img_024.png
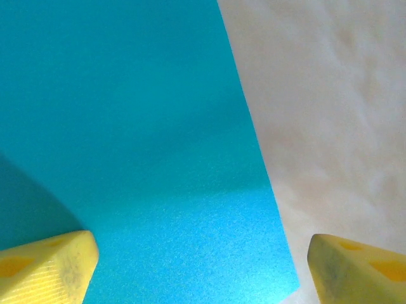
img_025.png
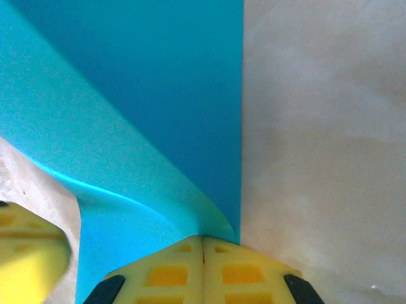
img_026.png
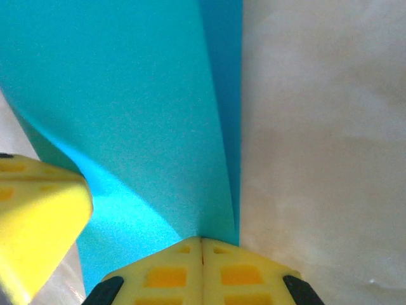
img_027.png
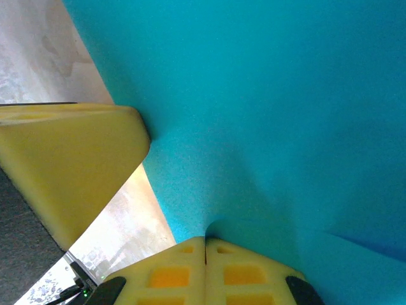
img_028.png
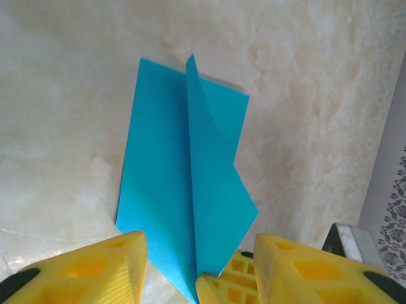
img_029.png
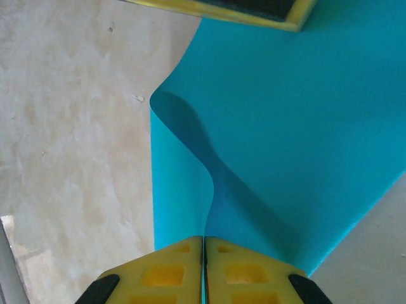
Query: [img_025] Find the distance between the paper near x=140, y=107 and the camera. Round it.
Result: The camera is separated from the paper near x=140, y=107 by 3 inches.
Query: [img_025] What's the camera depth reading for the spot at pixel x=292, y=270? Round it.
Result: The distance from the camera to the spot at pixel x=292, y=270 is 3 inches.
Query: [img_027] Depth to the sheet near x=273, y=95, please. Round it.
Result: The z-distance from the camera to the sheet near x=273, y=95 is 2 inches.
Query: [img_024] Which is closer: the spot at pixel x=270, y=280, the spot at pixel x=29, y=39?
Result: When the spot at pixel x=270, y=280 and the spot at pixel x=29, y=39 are compared by distance to the camera, the closer is the spot at pixel x=29, y=39.
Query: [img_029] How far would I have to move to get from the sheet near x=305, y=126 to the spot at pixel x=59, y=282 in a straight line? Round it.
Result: The real-world distance between the sheet near x=305, y=126 and the spot at pixel x=59, y=282 is approximately 7 inches.
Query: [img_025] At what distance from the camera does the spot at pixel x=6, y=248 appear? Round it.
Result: From the lens, the spot at pixel x=6, y=248 is about 4 inches away.
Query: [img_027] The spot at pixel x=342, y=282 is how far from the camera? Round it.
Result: From where the picture was taken, the spot at pixel x=342, y=282 is about 2 inches away.
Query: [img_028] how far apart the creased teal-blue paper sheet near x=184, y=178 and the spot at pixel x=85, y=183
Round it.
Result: Going straight from the creased teal-blue paper sheet near x=184, y=178 to the spot at pixel x=85, y=183 covers 3 inches.
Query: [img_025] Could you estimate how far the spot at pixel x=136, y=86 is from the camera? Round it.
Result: The image puts the spot at pixel x=136, y=86 at a depth of 3 inches.
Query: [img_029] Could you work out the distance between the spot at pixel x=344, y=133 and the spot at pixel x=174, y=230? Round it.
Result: The spot at pixel x=174, y=230 lies at a distance from the spot at pixel x=344, y=133 of about 3 inches.
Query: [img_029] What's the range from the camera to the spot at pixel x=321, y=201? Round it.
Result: The range from the camera to the spot at pixel x=321, y=201 is 3 inches.
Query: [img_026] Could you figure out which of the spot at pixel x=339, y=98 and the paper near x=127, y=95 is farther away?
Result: Between the spot at pixel x=339, y=98 and the paper near x=127, y=95, the more distant from the lens is the paper near x=127, y=95.
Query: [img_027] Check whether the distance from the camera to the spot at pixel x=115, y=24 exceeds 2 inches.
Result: Yep
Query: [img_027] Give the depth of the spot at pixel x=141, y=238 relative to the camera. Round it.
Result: From the lens, the spot at pixel x=141, y=238 is about 6 inches away.
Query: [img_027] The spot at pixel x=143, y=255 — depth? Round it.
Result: The camera sees the spot at pixel x=143, y=255 at a depth of 6 inches.
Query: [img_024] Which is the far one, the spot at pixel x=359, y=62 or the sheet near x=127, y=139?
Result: Comparing the spot at pixel x=359, y=62 with the sheet near x=127, y=139, the object at greater depth is the spot at pixel x=359, y=62.
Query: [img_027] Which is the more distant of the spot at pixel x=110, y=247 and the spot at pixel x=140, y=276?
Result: Of the spot at pixel x=110, y=247 and the spot at pixel x=140, y=276, the more distant from the viewpoint is the spot at pixel x=110, y=247.
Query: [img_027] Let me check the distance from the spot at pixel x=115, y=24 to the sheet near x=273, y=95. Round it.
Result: The distance from the spot at pixel x=115, y=24 to the sheet near x=273, y=95 is 2 inches.
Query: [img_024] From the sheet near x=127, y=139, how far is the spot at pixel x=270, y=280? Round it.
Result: Between the sheet near x=127, y=139 and the spot at pixel x=270, y=280, the distance is 4 inches.
